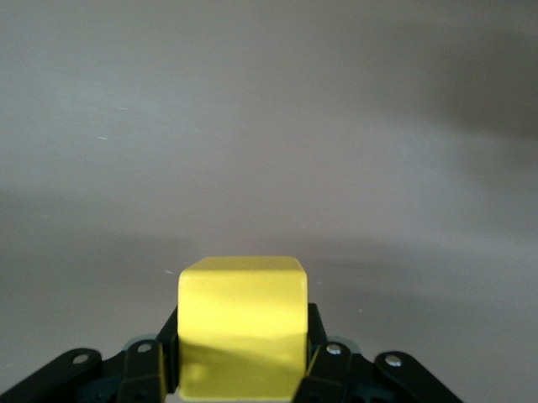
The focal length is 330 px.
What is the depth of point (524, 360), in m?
0.339
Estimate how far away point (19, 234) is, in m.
0.316
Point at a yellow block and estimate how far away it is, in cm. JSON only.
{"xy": [244, 308], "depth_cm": 11.8}
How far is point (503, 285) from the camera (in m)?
0.331
